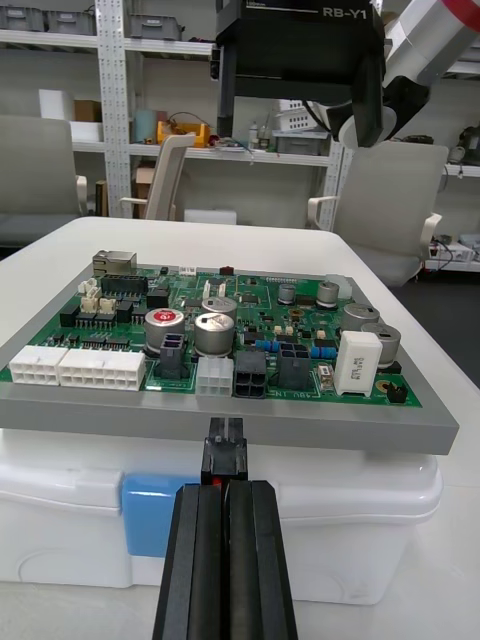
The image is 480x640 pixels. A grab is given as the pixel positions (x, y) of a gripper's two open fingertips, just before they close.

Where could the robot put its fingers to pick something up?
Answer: [[330, 357], [363, 401]]

